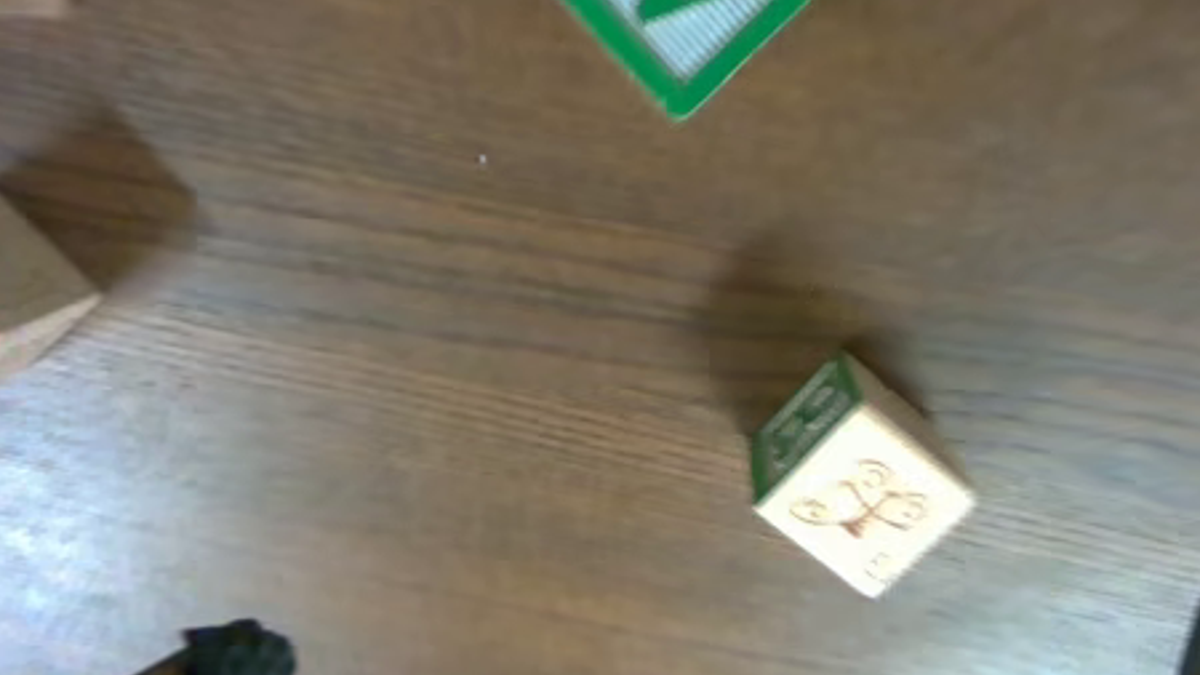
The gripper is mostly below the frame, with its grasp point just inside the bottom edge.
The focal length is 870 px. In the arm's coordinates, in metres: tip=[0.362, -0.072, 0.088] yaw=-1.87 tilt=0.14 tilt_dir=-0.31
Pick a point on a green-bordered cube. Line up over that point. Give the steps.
Green-bordered cube: pixel (860, 481)
Spot straight below the gripper: (707, 378)
Gap right in the picture ~ 0.029 m
Gap up in the picture ~ -0.009 m
Picture right, in the arm's axes = (cos(yaw), sin(yaw)) = (cos(-1.87), sin(-1.87)) = (-0.295, -0.956)
Picture up, in the arm's axes = (-sin(yaw), cos(yaw)) = (0.956, -0.295)
Move = gap right * picture right + gap up * picture up = 0.029 * (-0.295, -0.956) + (-0.009) * (0.956, -0.295) = (-0.017, -0.025) m
Target = tip + move = (0.362, -0.072) + (-0.017, -0.025) = (0.345, -0.097) m
Distance to move = sqrt((-0.017)**2 + (-0.025)**2) = 0.030 m
Lined up to begin with (within 0.02 m)? 0.030 >= 0.02, so no
